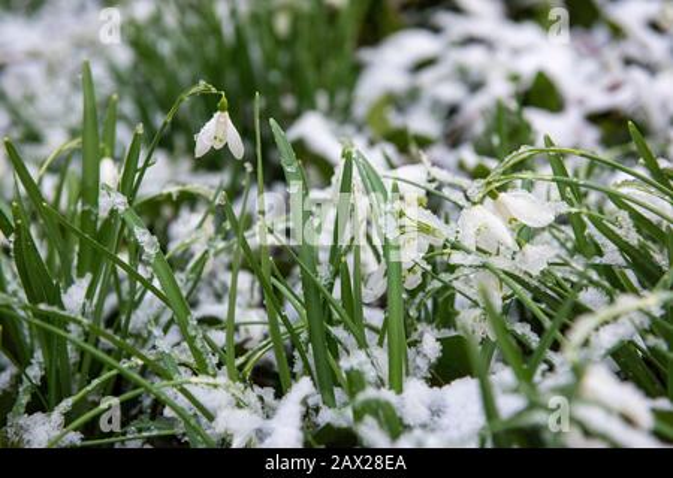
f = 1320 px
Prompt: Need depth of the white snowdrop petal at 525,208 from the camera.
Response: ~22.5 inches

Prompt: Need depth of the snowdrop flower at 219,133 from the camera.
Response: ~22.8 inches

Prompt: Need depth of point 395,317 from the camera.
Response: ~22.1 inches

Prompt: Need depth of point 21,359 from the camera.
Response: ~25.4 inches

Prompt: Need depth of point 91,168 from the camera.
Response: ~26.5 inches

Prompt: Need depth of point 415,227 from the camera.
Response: ~22.9 inches

